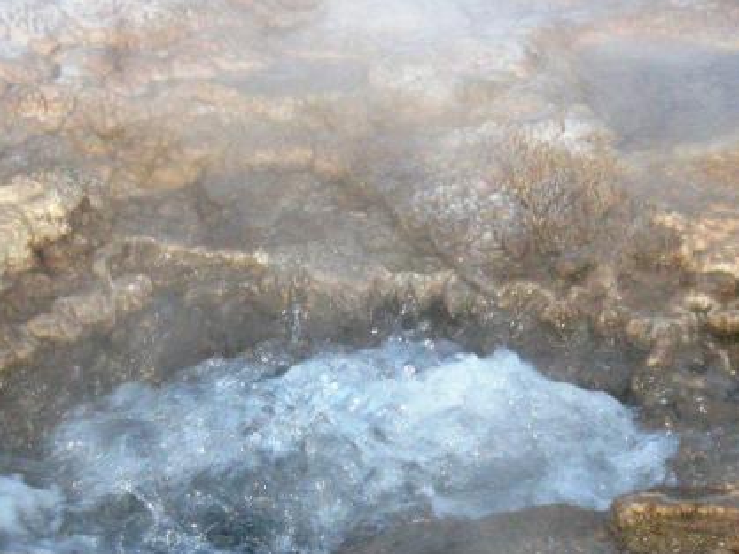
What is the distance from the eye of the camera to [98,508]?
11.9ft

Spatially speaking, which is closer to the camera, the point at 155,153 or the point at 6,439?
the point at 6,439

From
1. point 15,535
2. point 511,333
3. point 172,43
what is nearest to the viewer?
point 15,535

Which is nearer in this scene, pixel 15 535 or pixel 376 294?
pixel 15 535

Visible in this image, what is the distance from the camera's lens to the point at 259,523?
366cm

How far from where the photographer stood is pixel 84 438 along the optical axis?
3.85 metres

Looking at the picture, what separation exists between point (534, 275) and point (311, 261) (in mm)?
604

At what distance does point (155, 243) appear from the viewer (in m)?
4.24

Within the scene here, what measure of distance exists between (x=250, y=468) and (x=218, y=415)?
21cm

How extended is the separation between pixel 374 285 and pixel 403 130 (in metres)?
0.65

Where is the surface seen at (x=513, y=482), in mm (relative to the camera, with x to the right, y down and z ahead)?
(349, 500, 3755)

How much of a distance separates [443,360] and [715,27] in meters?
1.85

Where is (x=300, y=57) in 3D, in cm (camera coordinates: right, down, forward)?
(-21, -68, 495)

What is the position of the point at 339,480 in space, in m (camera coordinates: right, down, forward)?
(-0.07, 0.50, 3.78)

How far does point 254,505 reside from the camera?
12.2 ft

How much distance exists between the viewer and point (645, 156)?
443 cm

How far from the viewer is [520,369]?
13.2 ft

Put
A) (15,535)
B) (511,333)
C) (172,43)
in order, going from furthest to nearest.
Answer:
(172,43), (511,333), (15,535)

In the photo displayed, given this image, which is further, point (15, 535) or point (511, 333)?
point (511, 333)

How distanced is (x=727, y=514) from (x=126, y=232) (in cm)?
189

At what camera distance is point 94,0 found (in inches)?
202

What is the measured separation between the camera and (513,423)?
3.88 metres

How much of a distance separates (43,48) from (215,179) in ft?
2.56
